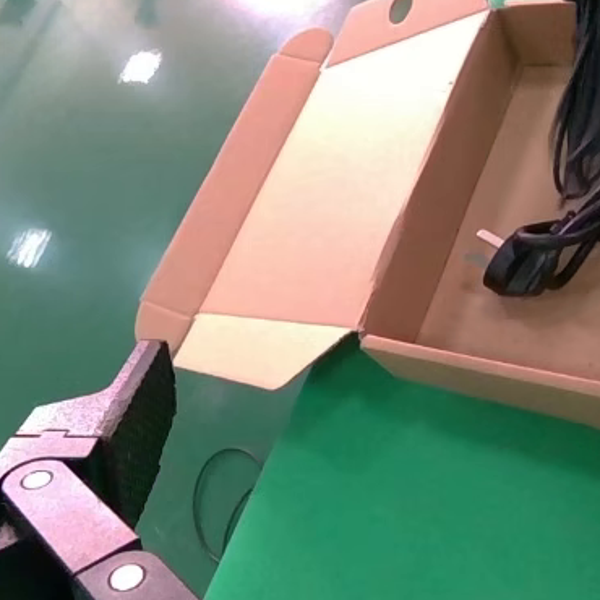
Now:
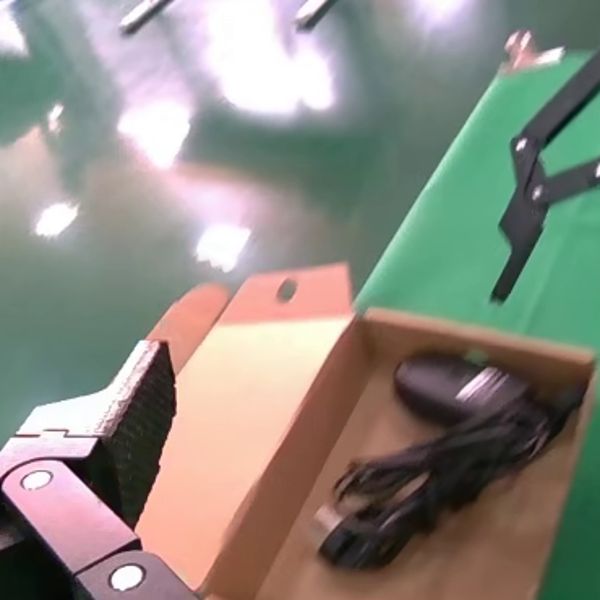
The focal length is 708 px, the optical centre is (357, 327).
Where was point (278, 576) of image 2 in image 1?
[440, 309]
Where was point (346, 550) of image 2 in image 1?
[515, 273]
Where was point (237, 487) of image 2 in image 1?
[379, 230]
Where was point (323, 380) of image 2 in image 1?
[460, 89]
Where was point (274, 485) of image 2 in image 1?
[422, 214]
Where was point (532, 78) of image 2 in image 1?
out of view
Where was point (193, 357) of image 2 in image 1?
[305, 111]
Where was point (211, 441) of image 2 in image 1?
[341, 191]
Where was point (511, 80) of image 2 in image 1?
out of view
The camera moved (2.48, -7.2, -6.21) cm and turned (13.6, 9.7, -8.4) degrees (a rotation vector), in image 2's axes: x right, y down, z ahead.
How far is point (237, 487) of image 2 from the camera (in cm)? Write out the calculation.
Match in image 1: (379, 230)
Lens distortion: small
Without the rotation = (379, 230) rotated by (-13.6, -9.7, 8.4) degrees = (260, 394)
Disparity in y = 394 - 487 = -93 px
Pixels from centre = 394 - 327 = 67 px
Depth = (focal length * move down - pixels from centre * move ahead) / disparity = (708 * (-7.2) - 67 * (-6.21)) / (-93) = (-5097.6 - (-416.07)) / (-93) = -4681.53 / (-93) = 50.3 cm
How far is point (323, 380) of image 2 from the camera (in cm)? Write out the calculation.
Match in image 1: (460, 89)
Lens distortion: small
Without the rotation = (460, 89) rotated by (-13.6, -9.7, 8.4) degrees = (357, 275)
Disparity in y = 275 - 380 = -105 px
Pixels from centre = 275 - 327 = -52 px
Depth = (focal length * move down - pixels from centre * move ahead) / disparity = (708 * (-7.2) - (-52) * (-6.21)) / (-105) = (-5097.6 - 322.92) / (-105) = -5420.52 / (-105) = 51.6 cm
